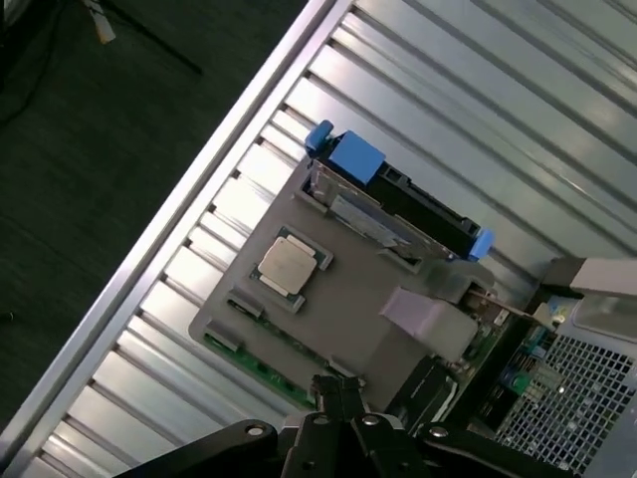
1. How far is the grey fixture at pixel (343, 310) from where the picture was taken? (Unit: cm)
Roughly 36.6 centimeters
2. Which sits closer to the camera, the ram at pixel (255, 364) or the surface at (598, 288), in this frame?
The surface at (598, 288)
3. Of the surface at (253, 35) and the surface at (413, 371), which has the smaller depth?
The surface at (413, 371)
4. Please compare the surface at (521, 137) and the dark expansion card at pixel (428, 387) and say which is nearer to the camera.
The dark expansion card at pixel (428, 387)
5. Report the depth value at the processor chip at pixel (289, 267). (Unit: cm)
Roughly 35.3 centimeters
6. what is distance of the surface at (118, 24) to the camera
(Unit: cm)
Roughly 122.5 centimeters
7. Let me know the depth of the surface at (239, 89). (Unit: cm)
Roughly 122.0 centimeters
